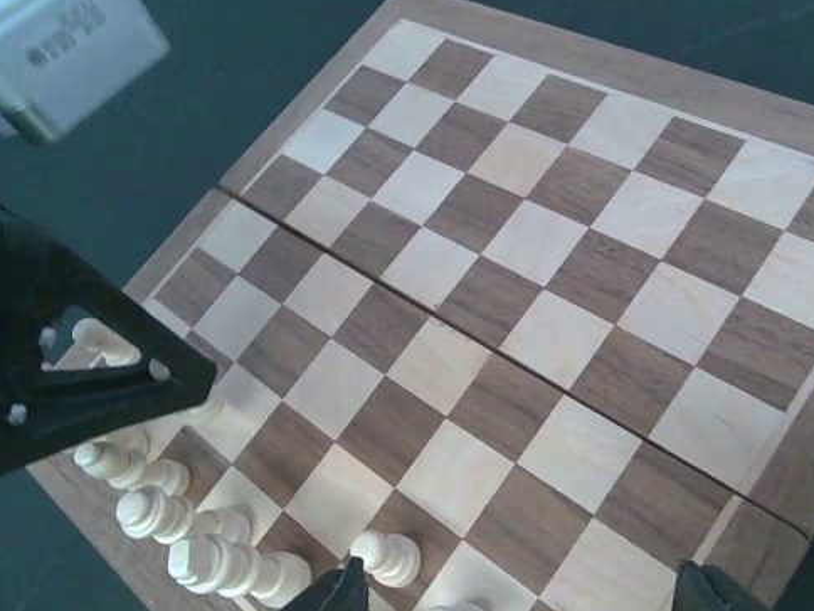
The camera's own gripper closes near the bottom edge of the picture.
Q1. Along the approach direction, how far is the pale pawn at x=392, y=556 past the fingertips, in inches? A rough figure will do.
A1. I'd say 3 inches.

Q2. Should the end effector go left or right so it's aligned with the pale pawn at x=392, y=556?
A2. Left.

